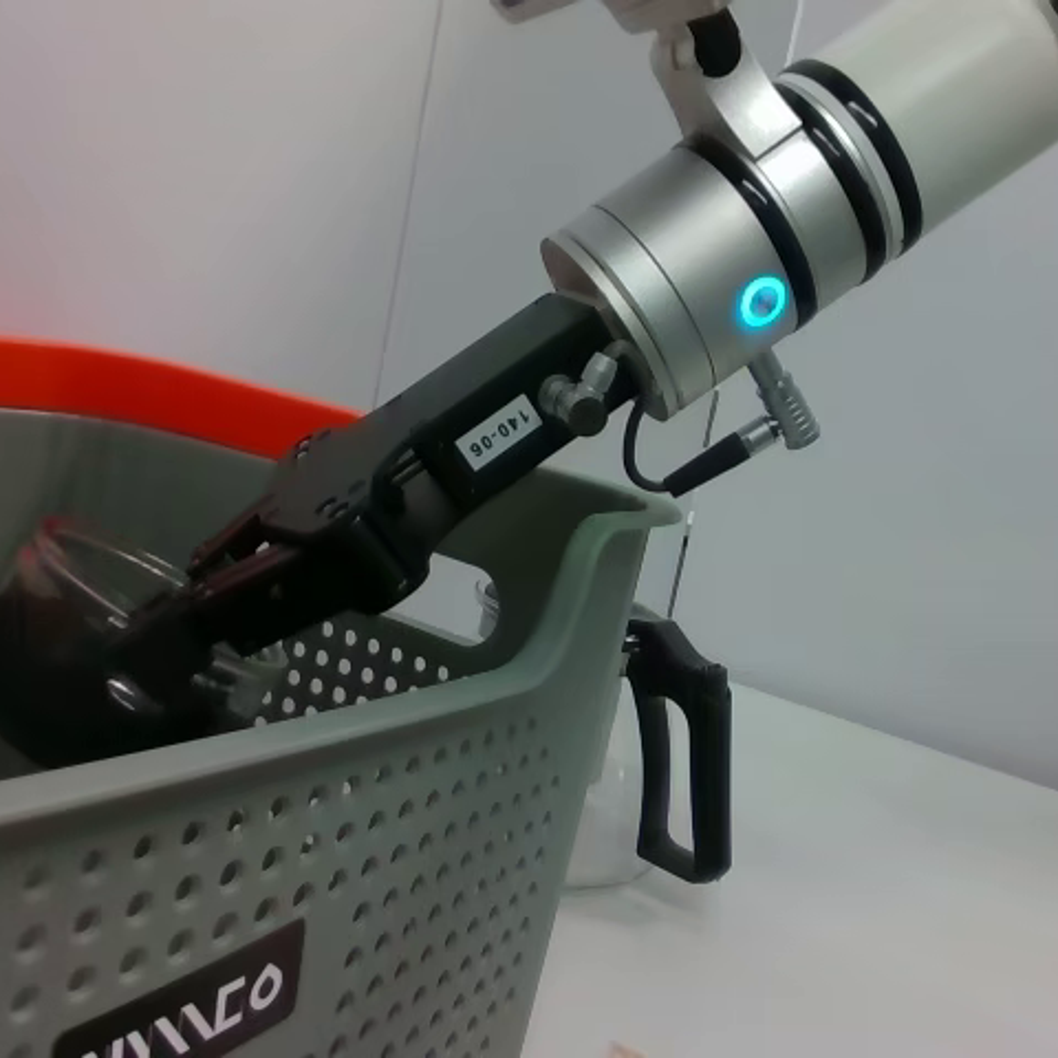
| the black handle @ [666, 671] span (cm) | 10.4 |
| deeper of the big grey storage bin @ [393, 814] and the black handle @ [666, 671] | black handle |
